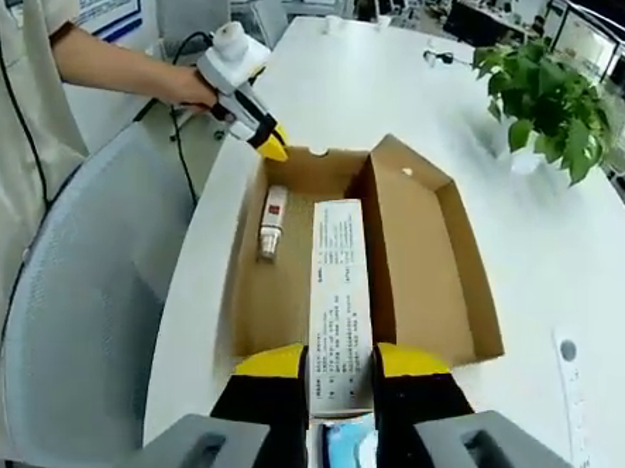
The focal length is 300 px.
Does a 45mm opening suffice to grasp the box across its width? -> yes
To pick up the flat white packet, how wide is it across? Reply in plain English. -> Measured across, the flat white packet comes to 26mm.
